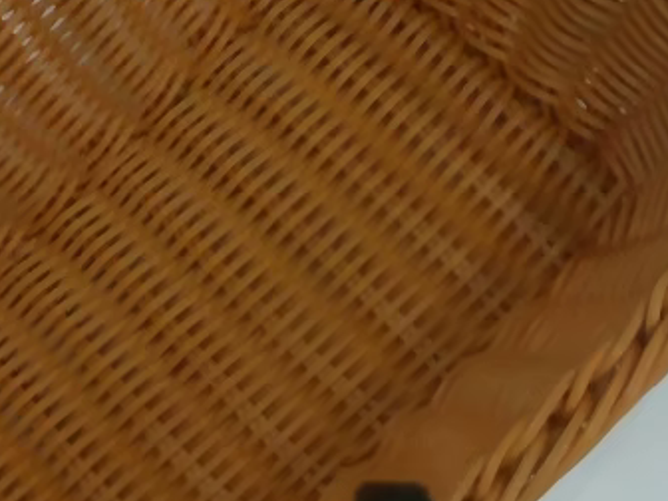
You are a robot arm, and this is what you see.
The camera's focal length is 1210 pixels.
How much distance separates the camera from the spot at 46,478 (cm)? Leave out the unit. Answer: 36.6
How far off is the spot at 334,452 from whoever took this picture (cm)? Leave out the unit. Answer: 36.3
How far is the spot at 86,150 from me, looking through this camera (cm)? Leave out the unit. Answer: 38.2
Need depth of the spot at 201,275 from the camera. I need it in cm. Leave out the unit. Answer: 37.7
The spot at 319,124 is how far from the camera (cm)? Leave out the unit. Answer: 38.2
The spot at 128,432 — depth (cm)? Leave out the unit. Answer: 36.9
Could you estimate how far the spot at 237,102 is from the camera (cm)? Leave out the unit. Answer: 38.7
